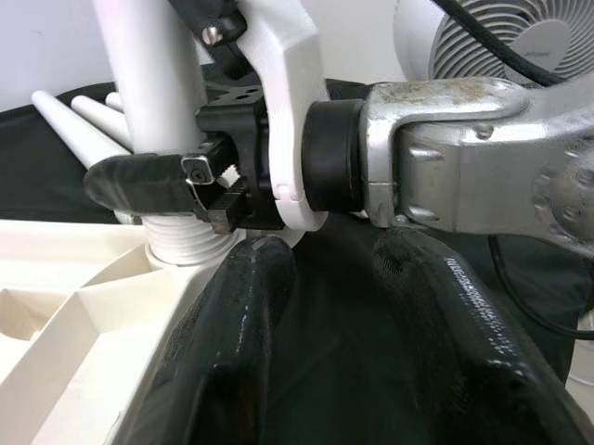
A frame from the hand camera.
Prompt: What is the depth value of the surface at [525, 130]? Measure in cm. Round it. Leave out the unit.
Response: 12

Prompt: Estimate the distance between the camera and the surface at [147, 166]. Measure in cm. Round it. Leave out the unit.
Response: 15

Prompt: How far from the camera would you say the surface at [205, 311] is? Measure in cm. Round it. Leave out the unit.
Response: 7

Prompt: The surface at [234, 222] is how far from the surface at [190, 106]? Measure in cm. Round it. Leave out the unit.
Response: 5

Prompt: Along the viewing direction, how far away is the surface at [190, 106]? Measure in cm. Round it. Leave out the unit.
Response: 15

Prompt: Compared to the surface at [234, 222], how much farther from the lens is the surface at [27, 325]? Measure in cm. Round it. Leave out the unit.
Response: 6

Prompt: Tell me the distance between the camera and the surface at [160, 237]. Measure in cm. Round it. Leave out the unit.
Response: 18

